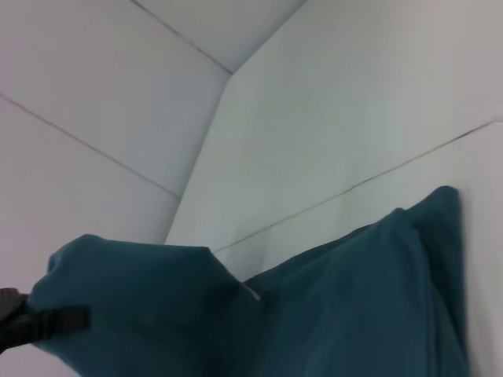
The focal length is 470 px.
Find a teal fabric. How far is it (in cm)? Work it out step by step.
Position in the image: (367, 304)
Opposite edges: (28, 304), (462, 281)
Size in the image = √((462 − 28)² + (304 − 281)²) = 435 px
Actual size ≈ 34.8 cm
Depth = focal length × actual size ÷ size in the image = 470 × 34.8 ÷ 435 = 37.6 cm
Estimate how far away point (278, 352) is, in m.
0.448
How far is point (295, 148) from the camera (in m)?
0.685
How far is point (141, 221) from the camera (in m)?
1.001
